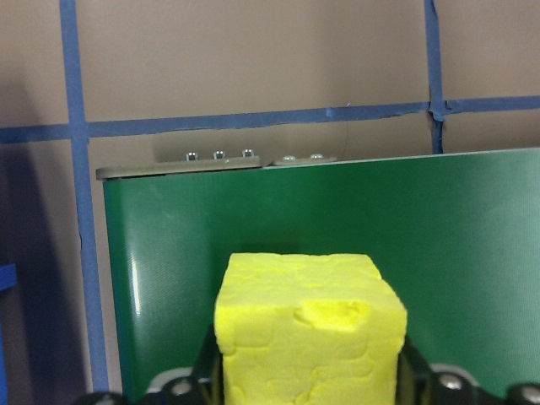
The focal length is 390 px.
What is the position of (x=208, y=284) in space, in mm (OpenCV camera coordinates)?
(-32, 40, 192)

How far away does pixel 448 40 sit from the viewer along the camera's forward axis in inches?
10.74

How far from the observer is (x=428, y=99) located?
272mm

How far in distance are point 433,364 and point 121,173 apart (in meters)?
0.152

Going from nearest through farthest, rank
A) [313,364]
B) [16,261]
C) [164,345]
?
[313,364], [164,345], [16,261]

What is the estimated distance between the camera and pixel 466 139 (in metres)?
0.276

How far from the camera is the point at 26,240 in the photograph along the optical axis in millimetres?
249

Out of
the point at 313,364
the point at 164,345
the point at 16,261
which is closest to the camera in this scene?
the point at 313,364

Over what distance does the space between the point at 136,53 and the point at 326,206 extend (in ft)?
0.531

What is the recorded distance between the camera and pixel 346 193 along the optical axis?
0.198 m

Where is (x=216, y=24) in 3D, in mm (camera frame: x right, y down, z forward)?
(-38, -118, 257)

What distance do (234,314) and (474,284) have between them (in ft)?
0.478

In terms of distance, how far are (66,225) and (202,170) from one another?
121mm

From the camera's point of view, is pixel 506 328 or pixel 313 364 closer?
pixel 313 364

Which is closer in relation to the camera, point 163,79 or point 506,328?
point 506,328

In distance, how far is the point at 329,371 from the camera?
0.415 ft

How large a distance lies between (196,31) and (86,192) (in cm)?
12.7

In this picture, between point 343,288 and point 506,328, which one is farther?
point 506,328

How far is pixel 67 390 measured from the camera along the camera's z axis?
9.97 inches

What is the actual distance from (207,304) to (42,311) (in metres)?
0.132

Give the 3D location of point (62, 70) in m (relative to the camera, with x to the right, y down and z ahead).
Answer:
(-0.135, -0.085, 0.249)

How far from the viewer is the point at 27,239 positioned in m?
0.249

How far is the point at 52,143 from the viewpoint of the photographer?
9.82 inches
